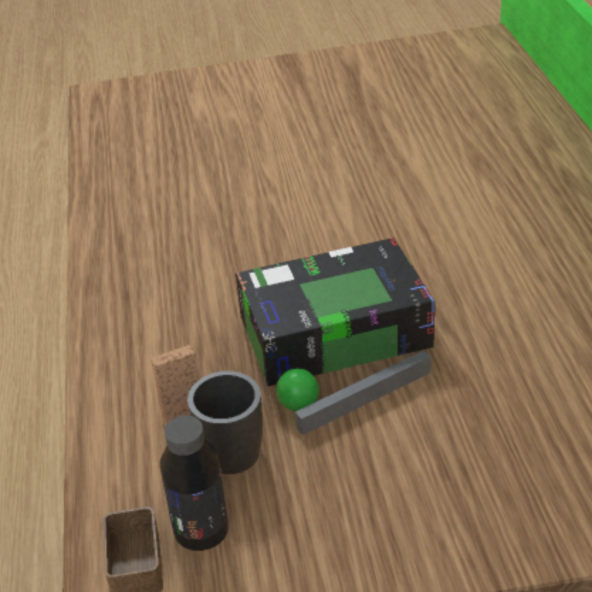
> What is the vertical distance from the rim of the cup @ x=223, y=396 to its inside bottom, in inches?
3
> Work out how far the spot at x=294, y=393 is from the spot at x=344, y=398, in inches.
2
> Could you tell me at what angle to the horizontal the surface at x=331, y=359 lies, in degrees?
90
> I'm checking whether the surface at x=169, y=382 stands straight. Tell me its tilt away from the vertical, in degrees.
0
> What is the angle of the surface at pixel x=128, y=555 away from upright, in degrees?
90
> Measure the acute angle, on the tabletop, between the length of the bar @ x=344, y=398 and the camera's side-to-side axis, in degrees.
32
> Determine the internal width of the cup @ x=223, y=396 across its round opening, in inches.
2
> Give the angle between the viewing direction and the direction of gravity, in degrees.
51
